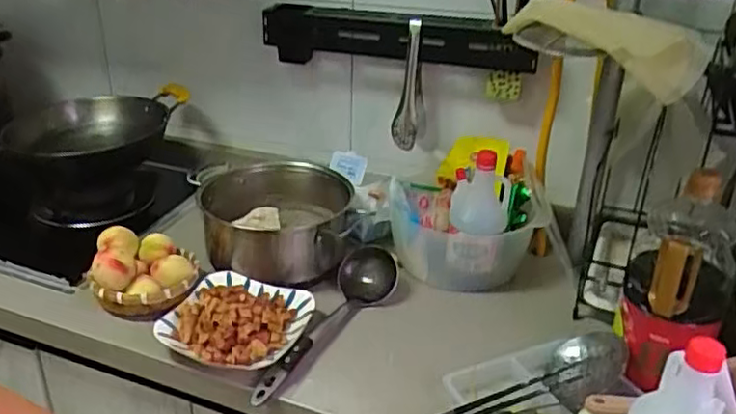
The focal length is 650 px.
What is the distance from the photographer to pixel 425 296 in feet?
3.48

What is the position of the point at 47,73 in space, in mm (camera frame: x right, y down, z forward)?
(-732, -304, 1429)

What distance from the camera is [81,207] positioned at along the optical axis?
3.891ft

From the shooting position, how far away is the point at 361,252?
1.05 m

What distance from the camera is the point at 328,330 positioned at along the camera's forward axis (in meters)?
0.92

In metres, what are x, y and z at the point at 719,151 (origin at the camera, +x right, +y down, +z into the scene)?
(0.458, -0.074, 0.882)

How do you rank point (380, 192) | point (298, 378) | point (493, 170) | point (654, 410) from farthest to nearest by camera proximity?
point (380, 192) > point (493, 170) > point (298, 378) > point (654, 410)

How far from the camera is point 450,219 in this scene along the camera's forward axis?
101.7 cm

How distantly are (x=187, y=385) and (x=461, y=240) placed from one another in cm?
45.1

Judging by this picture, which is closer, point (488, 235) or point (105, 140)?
point (488, 235)

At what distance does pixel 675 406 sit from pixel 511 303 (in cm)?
42.0

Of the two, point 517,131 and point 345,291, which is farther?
point 517,131

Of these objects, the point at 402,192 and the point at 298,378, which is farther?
the point at 402,192

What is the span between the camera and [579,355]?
0.86 meters

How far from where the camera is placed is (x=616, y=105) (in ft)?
3.45

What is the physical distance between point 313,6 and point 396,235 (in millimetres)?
455

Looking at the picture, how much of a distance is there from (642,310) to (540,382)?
15.0 cm

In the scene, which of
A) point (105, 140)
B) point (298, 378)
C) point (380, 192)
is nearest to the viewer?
point (298, 378)

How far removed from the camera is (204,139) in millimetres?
1426

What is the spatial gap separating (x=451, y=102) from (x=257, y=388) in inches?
26.90

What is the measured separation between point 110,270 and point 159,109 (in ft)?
1.61

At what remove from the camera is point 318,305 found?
0.97 metres

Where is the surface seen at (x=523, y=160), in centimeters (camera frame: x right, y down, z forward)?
(25.1, -7.6, 107.2)
